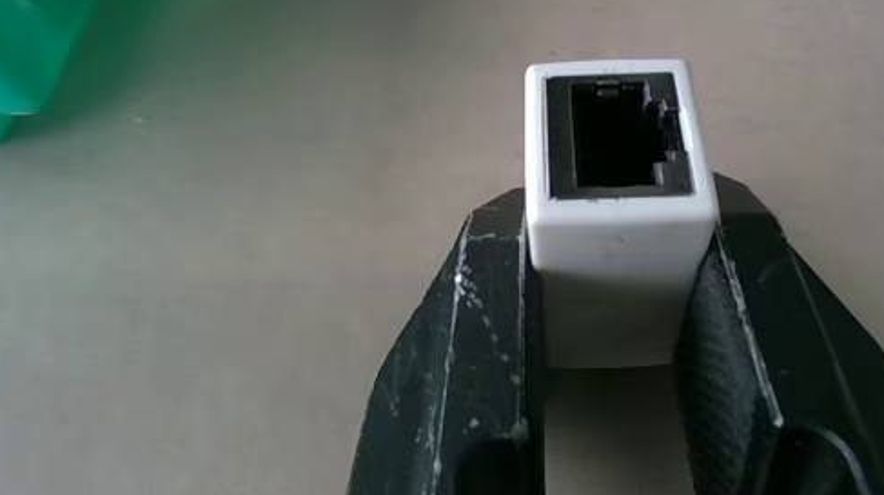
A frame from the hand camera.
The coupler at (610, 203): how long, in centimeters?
3.6 cm
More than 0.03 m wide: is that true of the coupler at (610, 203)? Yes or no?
no
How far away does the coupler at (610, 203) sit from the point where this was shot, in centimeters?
7.0 cm
